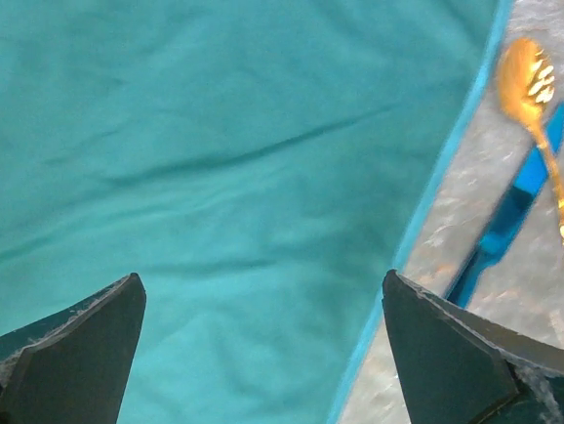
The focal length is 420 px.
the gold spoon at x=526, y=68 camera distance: 269 mm.
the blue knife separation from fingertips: 221 mm.
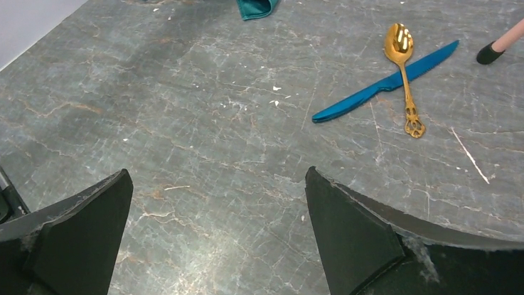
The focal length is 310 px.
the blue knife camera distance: 382 mm.
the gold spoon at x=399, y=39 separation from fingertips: 367 mm.
